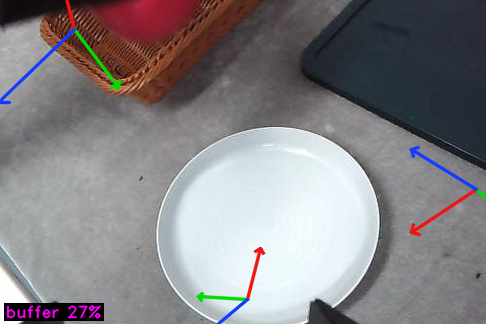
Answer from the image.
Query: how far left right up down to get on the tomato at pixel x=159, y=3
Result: Left 1.7 centimetres, then up 9.1 centimetres
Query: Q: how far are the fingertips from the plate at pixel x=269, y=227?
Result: 27.1 centimetres
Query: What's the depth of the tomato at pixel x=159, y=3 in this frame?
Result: 28.5 centimetres
